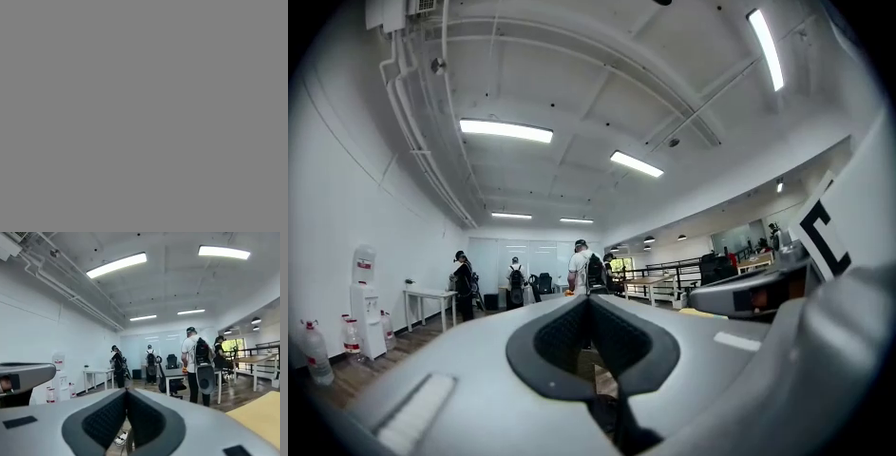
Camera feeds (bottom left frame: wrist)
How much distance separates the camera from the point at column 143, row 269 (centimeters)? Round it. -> 284 cm
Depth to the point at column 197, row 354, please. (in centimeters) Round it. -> 162 cm
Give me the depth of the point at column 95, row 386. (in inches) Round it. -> 140 in
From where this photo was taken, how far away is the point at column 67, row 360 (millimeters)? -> 2492 mm
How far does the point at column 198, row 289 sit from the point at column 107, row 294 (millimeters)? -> 4078 mm
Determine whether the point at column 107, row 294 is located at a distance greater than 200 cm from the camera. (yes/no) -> yes
